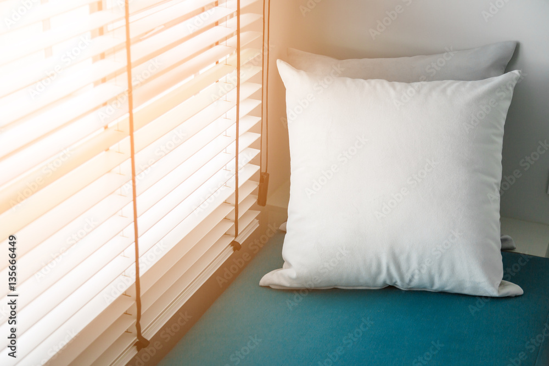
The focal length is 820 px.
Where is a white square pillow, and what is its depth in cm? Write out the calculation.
Position in the image: (393, 185)
Endpoints: (290, 187), (499, 183)
Span in pixels = √((499 - 290)² + (187 - 183)²) = 209 px
Real span ≈ 39.0 cm
Distance = focal length × real span / span in pixels = 820 × 39.0 / 209 = 153.0 cm
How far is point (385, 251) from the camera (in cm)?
150.3
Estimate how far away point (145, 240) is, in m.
1.41
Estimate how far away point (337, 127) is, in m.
1.55
